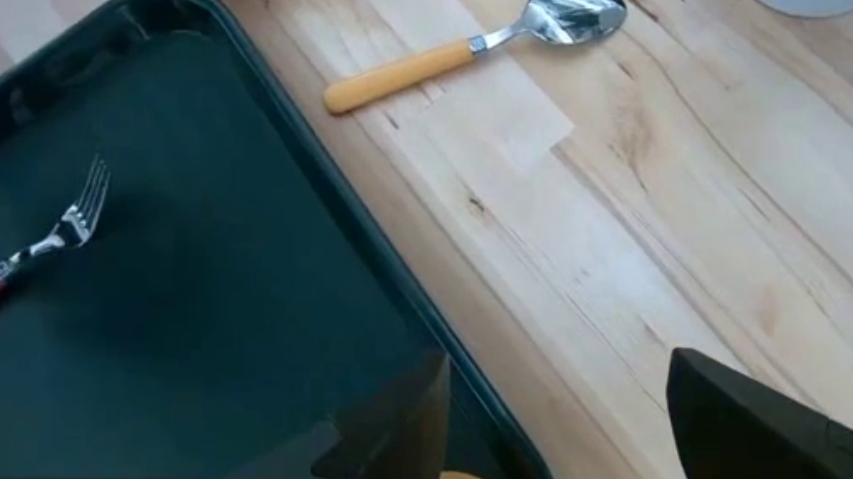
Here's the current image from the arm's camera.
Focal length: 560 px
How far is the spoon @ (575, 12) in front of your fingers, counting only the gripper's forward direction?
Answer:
approximately 273 mm
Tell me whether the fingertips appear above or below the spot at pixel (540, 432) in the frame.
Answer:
above
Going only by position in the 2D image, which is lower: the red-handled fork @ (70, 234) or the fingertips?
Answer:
the fingertips
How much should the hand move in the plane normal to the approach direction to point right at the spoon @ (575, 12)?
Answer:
32 mm right, 89 mm up
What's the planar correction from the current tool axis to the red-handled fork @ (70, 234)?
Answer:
281 mm left, 38 mm down
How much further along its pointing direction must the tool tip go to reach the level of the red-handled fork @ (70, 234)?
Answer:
approximately 233 mm
